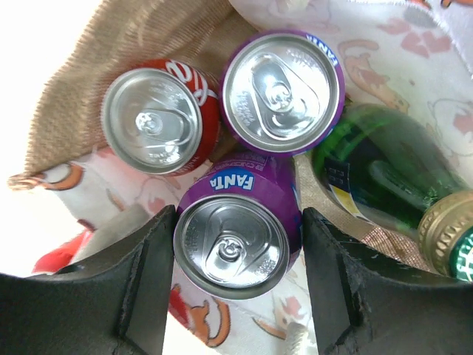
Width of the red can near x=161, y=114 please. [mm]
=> 59 millimeters
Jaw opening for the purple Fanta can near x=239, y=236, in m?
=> 0.058 meters
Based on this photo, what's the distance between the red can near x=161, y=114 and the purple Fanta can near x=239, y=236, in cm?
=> 7.1 centimeters
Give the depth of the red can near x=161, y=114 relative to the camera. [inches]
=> 5.7 inches
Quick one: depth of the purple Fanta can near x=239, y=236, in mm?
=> 131 millimeters
